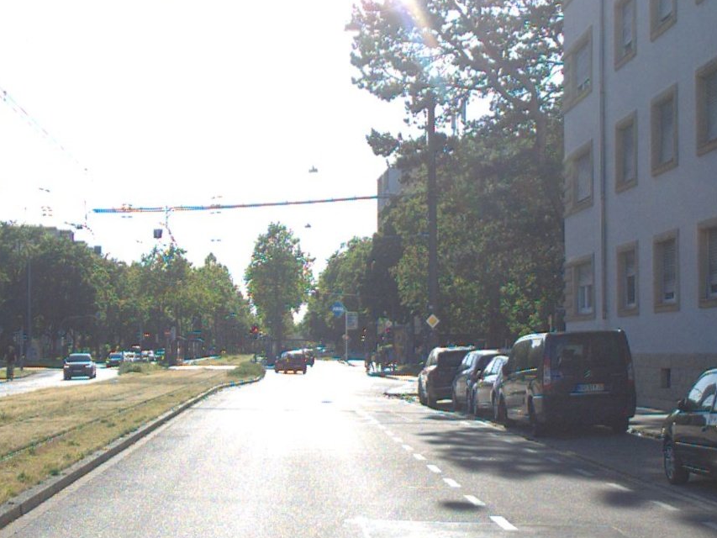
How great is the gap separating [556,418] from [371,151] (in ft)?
108

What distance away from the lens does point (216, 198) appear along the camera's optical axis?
53.5 m

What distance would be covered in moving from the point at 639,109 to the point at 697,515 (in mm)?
21766

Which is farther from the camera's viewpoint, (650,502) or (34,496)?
(650,502)

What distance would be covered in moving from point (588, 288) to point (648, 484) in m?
23.9

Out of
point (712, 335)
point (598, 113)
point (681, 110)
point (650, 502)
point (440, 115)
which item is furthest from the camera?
point (440, 115)

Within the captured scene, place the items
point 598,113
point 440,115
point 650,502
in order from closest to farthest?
point 650,502 < point 598,113 < point 440,115

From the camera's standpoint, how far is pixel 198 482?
16.4m

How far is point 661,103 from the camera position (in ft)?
108

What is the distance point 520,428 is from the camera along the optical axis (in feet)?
93.9

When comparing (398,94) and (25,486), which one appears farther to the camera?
(398,94)

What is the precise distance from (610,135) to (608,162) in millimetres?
718

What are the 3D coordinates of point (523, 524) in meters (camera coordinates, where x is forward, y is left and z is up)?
(13.08, -1.59, -2.36)

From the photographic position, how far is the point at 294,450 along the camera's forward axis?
70.4 feet

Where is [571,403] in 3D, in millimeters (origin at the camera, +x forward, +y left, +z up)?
(25329, -3949, -2403)

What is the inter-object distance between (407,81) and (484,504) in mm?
41671

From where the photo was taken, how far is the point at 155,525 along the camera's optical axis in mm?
12293

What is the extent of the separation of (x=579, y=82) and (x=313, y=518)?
30889mm

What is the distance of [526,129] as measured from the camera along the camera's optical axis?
181 ft

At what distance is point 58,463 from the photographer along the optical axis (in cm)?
1687

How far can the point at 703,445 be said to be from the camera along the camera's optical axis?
52.7ft

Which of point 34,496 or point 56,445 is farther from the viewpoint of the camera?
point 56,445

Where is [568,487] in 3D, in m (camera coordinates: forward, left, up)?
(16.79, -2.60, -2.58)
